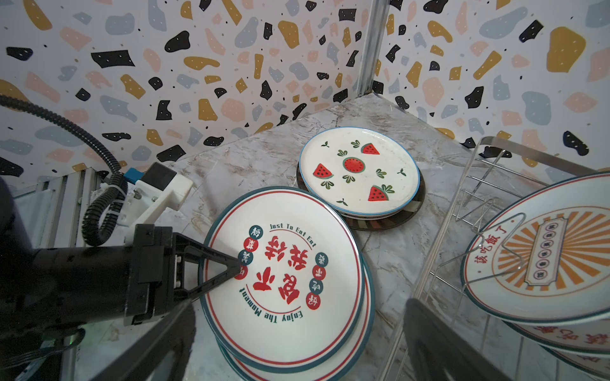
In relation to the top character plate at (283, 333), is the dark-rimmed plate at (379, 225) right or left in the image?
right

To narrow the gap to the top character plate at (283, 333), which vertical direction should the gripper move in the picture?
down

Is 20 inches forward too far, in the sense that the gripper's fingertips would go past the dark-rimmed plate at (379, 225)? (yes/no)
Yes

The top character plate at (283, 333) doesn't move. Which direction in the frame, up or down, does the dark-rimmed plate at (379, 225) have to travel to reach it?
down

